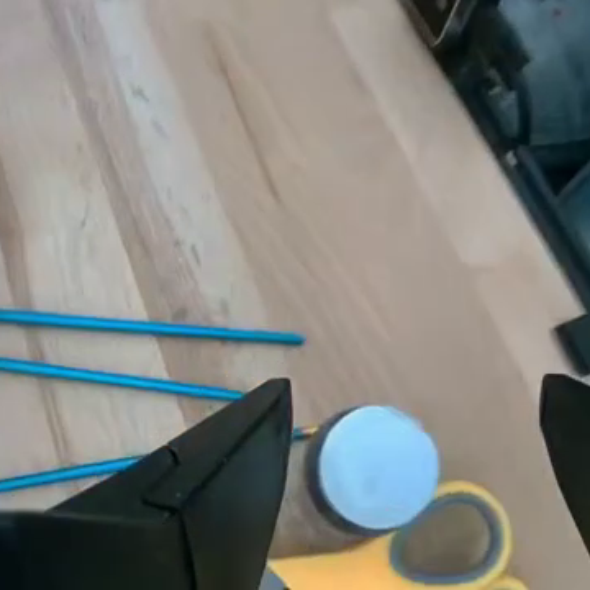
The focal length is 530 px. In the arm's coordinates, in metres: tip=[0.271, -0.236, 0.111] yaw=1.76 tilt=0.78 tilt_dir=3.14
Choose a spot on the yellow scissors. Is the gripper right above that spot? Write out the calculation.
Yellow scissors: at (364, 567)
Spot straight below the gripper: (392, 411)
Offset right in the picture ≈ 0.009 m (measured in the arm's xy plane; from this camera angle, the point appears left of the landing spot)
Offset up in the picture ≈ -0.038 m
Picture right, in the arm's axes = (cos(yaw), sin(yaw)) = (cos(1.76), sin(1.76)) = (-0.188, 0.982)
Picture up, in the arm's axes = (-sin(yaw), cos(yaw)) = (-0.982, -0.188)
Move = offset right × picture right + offset up × picture up = 0.009 × (-0.188, 0.982) + (-0.038) × (-0.982, -0.188) = (0.036, 0.016) m
New position = tip + move = (0.271, -0.236) + (0.036, 0.016) = (0.307, -0.220) m
Length of the move = √(0.036² + 0.016²) = 0.039 m
Lined up (within 0.02 m)? 0.039 ≥ 0.02, so no
